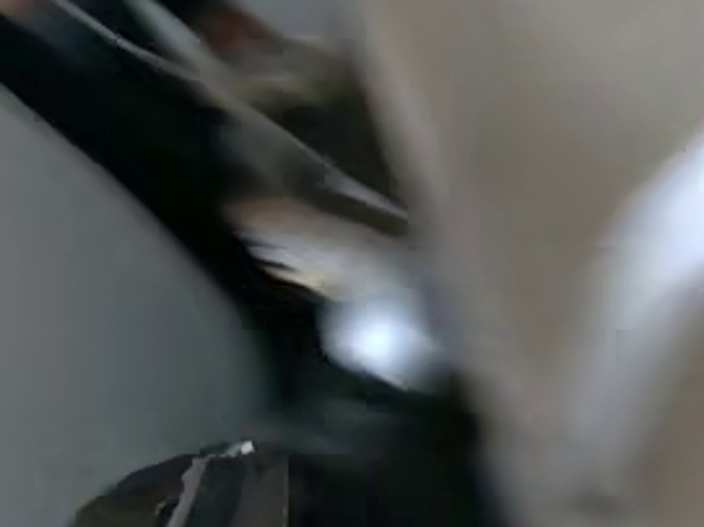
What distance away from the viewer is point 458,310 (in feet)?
0.88

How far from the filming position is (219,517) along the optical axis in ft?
0.25

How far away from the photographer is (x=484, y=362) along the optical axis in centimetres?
25.0

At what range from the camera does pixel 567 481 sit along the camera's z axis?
21.5cm

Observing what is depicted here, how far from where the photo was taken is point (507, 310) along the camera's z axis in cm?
25.2

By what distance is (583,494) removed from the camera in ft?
0.69
